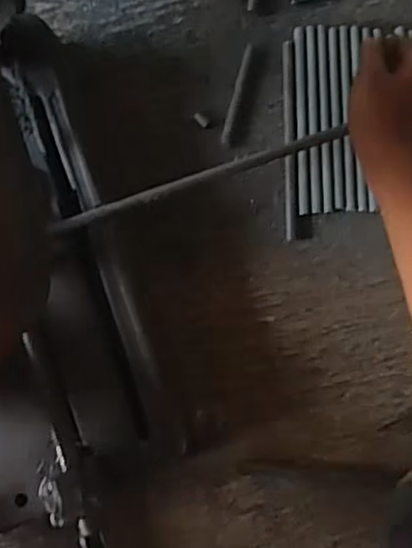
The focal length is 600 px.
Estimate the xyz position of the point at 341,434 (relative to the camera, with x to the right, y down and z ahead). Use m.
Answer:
(0.133, 0.159, 0.588)

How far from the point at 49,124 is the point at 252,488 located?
0.399m

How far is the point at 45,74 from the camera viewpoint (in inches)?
22.24

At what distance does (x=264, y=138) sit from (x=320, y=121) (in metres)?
0.061

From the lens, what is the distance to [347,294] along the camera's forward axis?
0.610 metres

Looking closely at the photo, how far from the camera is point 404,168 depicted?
16.78 inches

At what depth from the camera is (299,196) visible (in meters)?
0.615

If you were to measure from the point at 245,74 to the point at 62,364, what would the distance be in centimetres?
35.0

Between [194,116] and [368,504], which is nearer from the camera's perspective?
[368,504]

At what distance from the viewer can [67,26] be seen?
0.648 meters

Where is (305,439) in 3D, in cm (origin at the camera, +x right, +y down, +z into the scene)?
(9.8, 16.3, 58.8)

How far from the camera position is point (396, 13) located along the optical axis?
0.636 meters

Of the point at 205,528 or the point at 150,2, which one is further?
the point at 150,2

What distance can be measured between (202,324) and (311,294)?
4.58 inches

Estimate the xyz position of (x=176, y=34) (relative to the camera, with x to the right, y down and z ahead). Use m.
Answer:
(-0.032, -0.260, 0.648)

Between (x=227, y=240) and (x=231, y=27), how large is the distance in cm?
23.2

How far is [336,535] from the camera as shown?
0.575m

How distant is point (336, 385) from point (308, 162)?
23.0 centimetres

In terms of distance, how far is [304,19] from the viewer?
63.9 cm

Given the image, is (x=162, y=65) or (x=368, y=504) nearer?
(x=368, y=504)

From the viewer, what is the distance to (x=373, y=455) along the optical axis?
1.906ft
